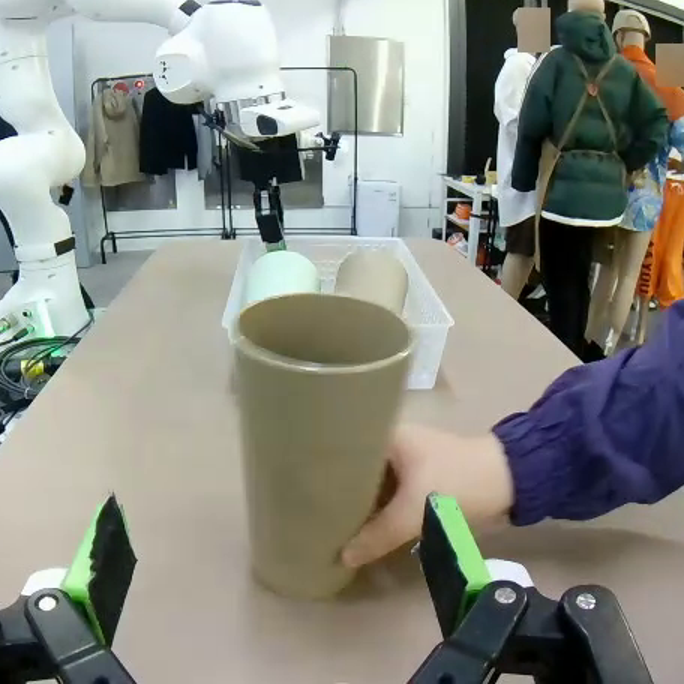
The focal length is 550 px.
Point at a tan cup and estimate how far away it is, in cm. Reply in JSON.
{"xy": [305, 429], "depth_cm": 22.4}
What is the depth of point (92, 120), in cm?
375.4
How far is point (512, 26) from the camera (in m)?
3.576
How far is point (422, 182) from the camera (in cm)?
411.8
